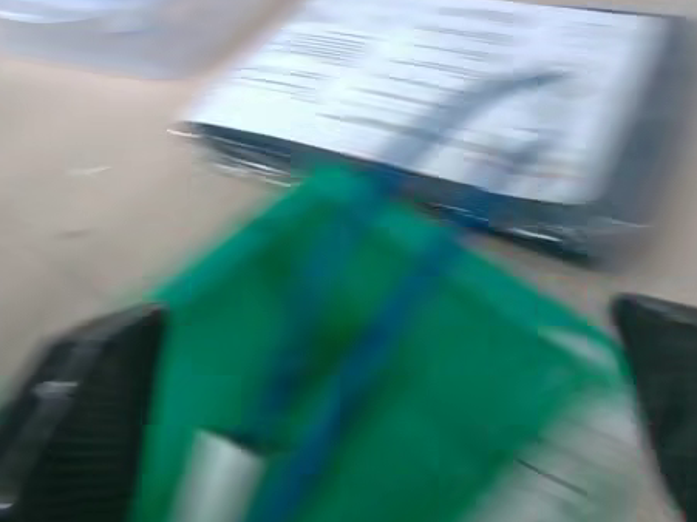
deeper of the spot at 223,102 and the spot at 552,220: spot at 223,102
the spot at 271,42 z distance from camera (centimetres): 33
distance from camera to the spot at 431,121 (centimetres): 27
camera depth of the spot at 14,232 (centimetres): 31
